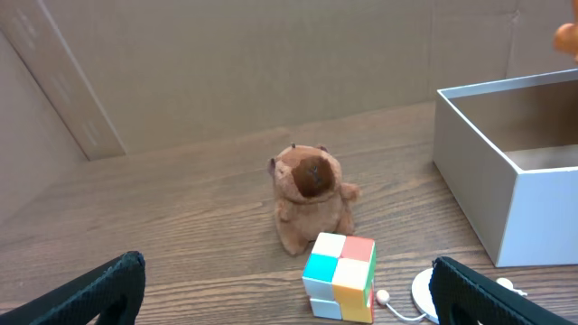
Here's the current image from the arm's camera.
Input: Trimming the image from the bottom edge upward, which of the multicolour cube @ (340, 267) or the brown plush animal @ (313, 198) stays visible longer?
Output: the brown plush animal
Input: Using top-left origin pixel coordinates, which of the brown plush animal or the multicolour cube @ (340, 267) has the minimum vertical coordinate?
Output: the brown plush animal
